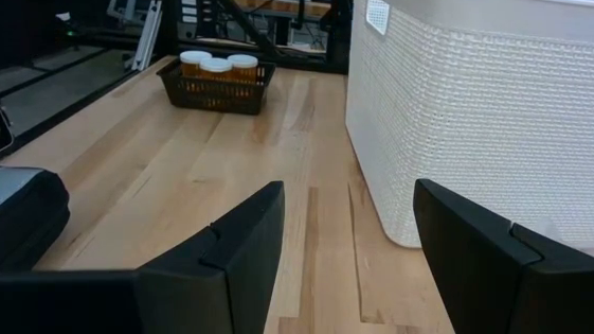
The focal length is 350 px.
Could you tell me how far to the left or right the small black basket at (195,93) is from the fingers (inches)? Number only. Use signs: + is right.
-7.5
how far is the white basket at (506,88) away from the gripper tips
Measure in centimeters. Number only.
14.9
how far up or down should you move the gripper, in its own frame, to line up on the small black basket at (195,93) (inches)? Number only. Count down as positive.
1.9
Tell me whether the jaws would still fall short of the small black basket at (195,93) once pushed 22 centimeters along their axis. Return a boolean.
True
